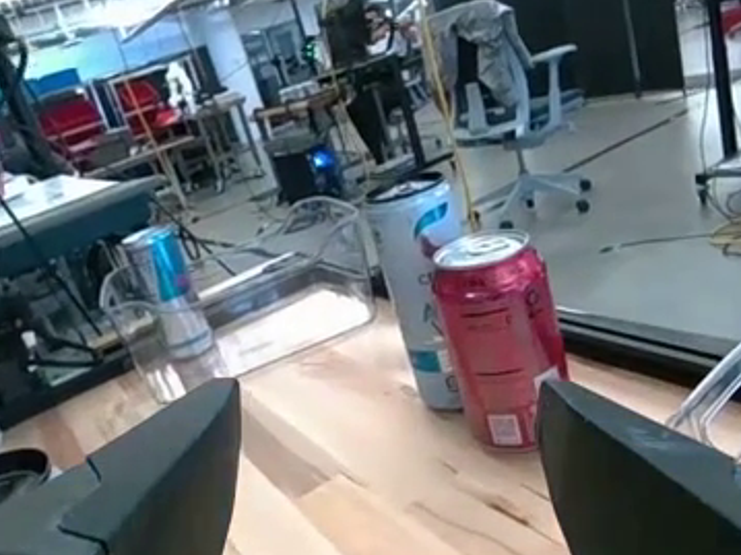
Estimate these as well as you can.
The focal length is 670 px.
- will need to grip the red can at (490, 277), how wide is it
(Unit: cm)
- approximately 6.0cm
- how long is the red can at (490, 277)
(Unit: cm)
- approximately 12.8cm
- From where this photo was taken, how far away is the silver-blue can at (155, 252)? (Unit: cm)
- approximately 59.6cm
